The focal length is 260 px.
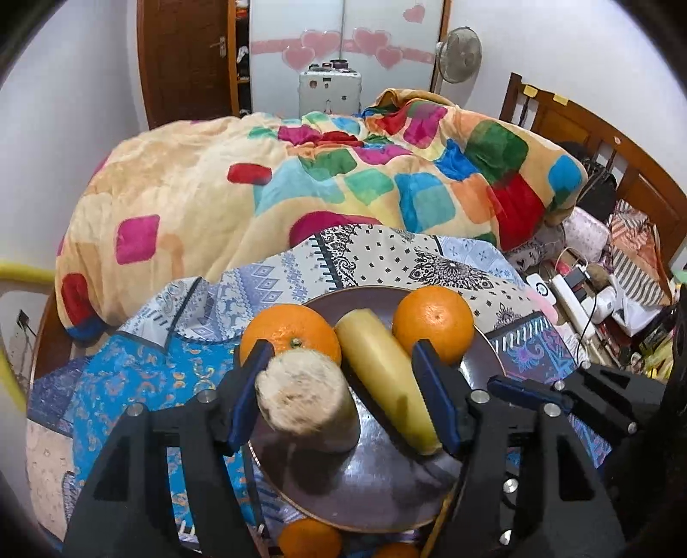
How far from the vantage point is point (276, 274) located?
32.5cm

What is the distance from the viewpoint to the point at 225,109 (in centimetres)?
180.8

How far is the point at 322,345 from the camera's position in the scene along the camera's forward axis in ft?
0.511

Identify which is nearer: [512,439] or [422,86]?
[512,439]

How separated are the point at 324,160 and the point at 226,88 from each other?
2.030 meters

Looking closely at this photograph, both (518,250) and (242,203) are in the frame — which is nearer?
(242,203)

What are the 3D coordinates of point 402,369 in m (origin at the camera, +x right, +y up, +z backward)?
(0.038, -0.060, -0.161)

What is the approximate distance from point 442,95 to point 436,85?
3.92 inches

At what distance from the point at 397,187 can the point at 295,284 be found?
0.254 m

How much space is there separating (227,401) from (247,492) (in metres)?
0.122

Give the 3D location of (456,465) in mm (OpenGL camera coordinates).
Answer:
(77, -131, -136)

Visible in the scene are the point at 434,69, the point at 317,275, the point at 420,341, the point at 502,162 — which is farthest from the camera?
the point at 434,69

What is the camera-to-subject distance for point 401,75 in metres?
1.512

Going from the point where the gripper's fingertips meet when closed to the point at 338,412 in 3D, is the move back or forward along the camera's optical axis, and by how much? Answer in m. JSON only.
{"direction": "back", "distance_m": 0.045}

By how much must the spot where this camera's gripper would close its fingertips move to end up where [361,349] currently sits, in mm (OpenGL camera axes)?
(12, -15, -45)

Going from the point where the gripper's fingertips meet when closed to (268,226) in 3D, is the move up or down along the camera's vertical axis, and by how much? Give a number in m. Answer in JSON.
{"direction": "up", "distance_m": 0.101}

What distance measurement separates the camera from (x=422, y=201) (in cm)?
45.4

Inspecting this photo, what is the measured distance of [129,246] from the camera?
0.320 meters

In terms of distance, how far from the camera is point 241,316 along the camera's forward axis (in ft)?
1.007

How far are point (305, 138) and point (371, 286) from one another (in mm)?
618

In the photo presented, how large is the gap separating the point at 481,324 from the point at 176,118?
105.06 inches

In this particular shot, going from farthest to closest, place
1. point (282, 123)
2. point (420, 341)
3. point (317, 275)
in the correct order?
point (282, 123), point (317, 275), point (420, 341)

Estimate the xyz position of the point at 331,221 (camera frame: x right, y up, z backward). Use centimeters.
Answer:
(-1.7, 7.2, -33.8)

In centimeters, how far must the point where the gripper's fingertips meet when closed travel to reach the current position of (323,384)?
4.3

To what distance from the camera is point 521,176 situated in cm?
44.9

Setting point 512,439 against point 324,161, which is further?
point 324,161

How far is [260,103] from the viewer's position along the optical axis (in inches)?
57.46
